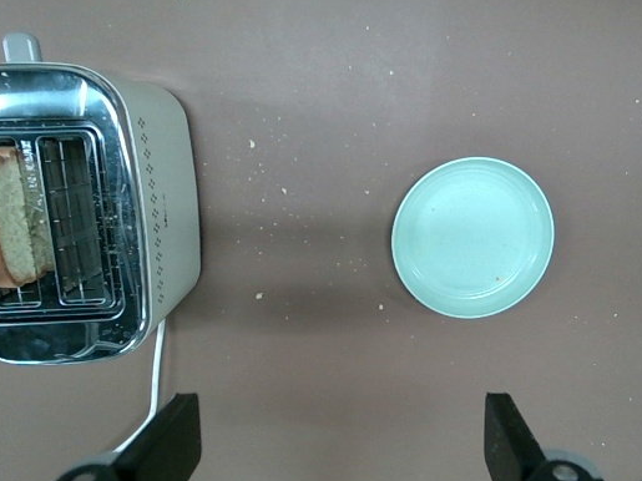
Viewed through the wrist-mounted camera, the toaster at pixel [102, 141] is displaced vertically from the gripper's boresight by eleven centimetres up.
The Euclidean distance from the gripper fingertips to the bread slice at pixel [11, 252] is thirty-two centimetres.
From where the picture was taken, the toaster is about thirty-eight centimetres away.
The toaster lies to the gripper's left.
